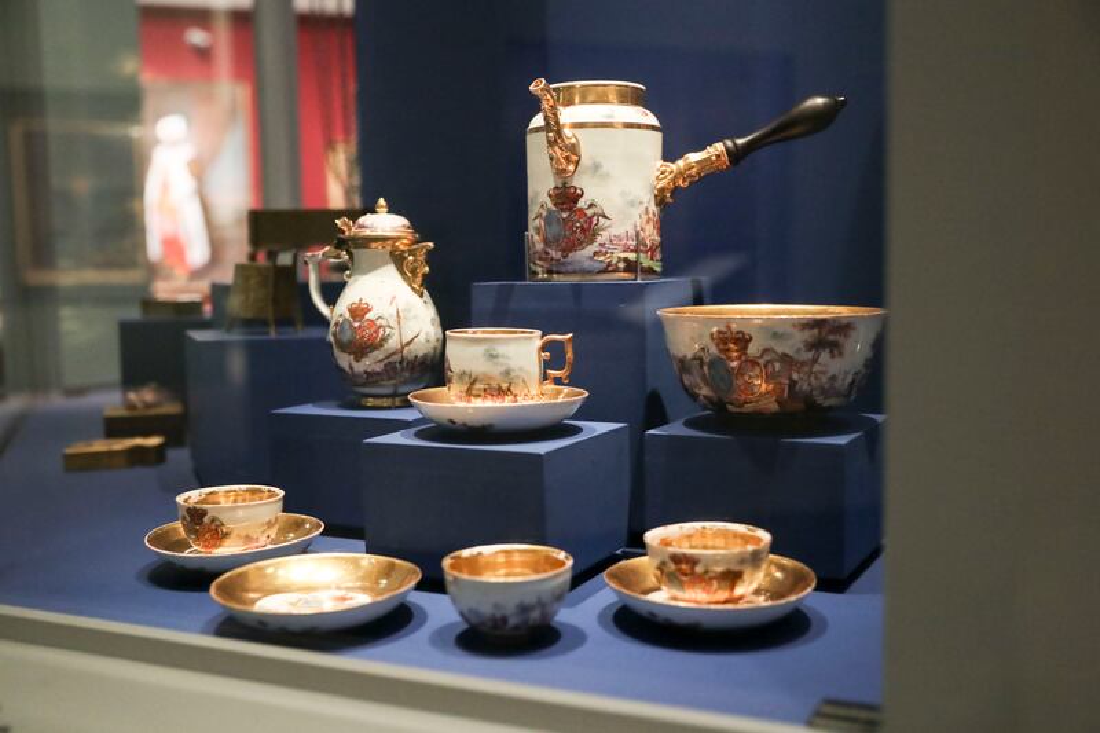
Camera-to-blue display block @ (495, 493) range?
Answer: 1.24 meters
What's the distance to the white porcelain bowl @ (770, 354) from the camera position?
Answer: 1.26 meters
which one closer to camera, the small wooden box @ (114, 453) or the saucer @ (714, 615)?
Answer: The saucer
